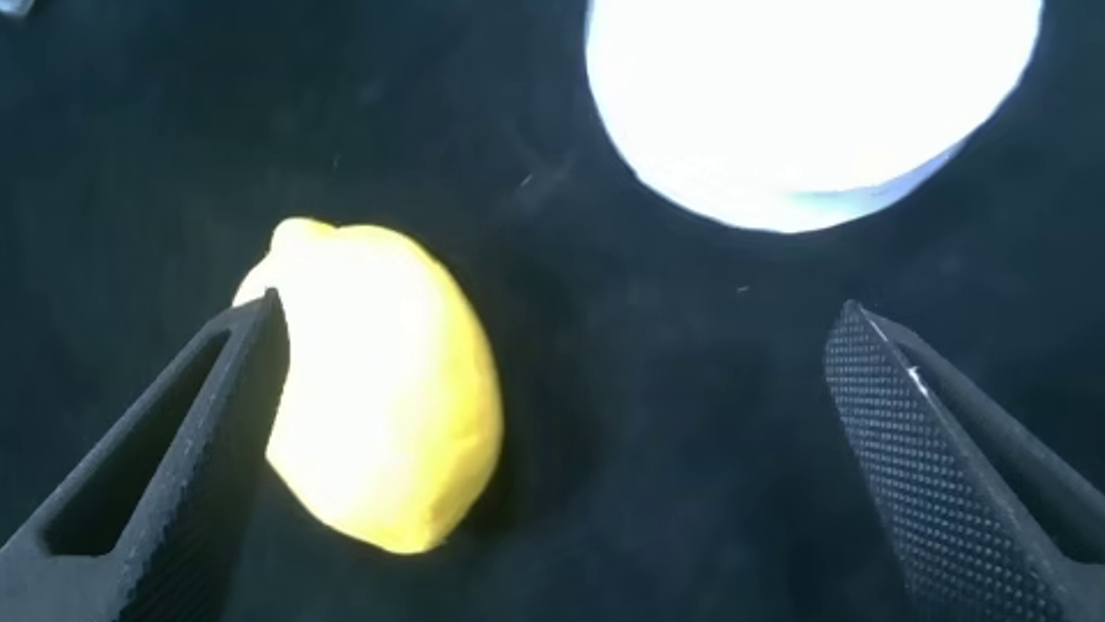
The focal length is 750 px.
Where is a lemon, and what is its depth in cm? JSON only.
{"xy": [383, 418], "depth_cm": 16.3}
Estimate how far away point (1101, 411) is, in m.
0.176
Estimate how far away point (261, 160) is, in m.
0.238
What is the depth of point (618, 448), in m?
0.205
